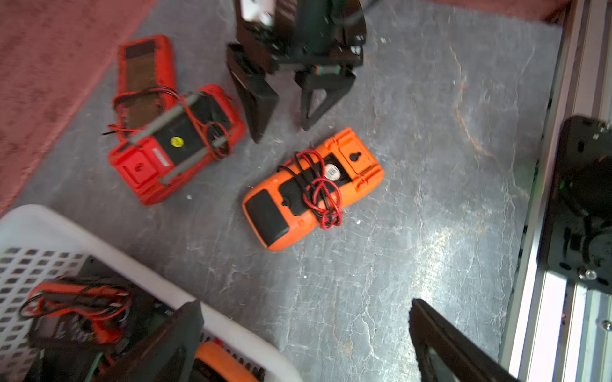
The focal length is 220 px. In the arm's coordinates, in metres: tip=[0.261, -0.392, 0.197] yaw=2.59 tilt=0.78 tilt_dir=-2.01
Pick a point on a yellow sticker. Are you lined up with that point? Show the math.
Yellow sticker: at (177, 142)
Going straight down, the gripper lands at: (320, 278)
Gap right in the image: about -0.177 m
Gap up in the image: about 0.159 m
Image right, in the arm's axes = (cos(yaw), sin(yaw)) = (cos(2.59), sin(2.59)) = (-0.852, 0.524)
Image up, in the arm's axes = (-sin(yaw), cos(yaw)) = (-0.524, -0.852)
Move = gap right * image right + gap up * image up = -0.177 * (-0.852, 0.524) + 0.159 * (-0.524, -0.852) = (0.067, -0.228) m
Goal = tip + move = (0.261, -0.392) + (0.067, -0.228) = (0.328, -0.620) m
Length of the move = sqrt(0.067^2 + (-0.228)^2) = 0.238 m
Lined up (within 0.02 m)? 0.238 >= 0.02, so no
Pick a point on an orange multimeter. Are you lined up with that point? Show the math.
Orange multimeter: at (330, 175)
Going straight down, the gripper lands at: (320, 278)
Gap right in the image: about 0.017 m
Gap up in the image: about 0.112 m
Image right, in the arm's axes = (cos(yaw), sin(yaw)) = (cos(2.59), sin(2.59)) = (-0.852, 0.524)
Image up, in the arm's axes = (-sin(yaw), cos(yaw)) = (-0.524, -0.852)
Move = gap right * image right + gap up * image up = 0.017 * (-0.852, 0.524) + 0.112 * (-0.524, -0.852) = (-0.073, -0.087) m
Goal = tip + move = (0.261, -0.392) + (-0.073, -0.087) = (0.188, -0.479) m
Length of the move = sqrt((-0.073)^2 + (-0.087)^2) = 0.114 m
Lined up (within 0.02 m)? 0.114 >= 0.02, so no
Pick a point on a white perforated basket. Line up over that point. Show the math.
White perforated basket: at (47, 247)
Going straight down, the gripper lands at: (320, 278)
Gap right in the image: about -0.310 m
Gap up in the image: about 0.036 m
Image right, in the arm's axes = (cos(yaw), sin(yaw)) = (cos(2.59), sin(2.59)) = (-0.852, 0.524)
Image up, in the arm's axes = (-sin(yaw), cos(yaw)) = (-0.524, -0.852)
Move = gap right * image right + gap up * image up = -0.310 * (-0.852, 0.524) + 0.036 * (-0.524, -0.852) = (0.245, -0.193) m
Goal = tip + move = (0.261, -0.392) + (0.245, -0.193) = (0.506, -0.585) m
Length of the move = sqrt(0.245^2 + (-0.193)^2) = 0.312 m
Lined up already (within 0.02 m)? 0.312 >= 0.02, so no
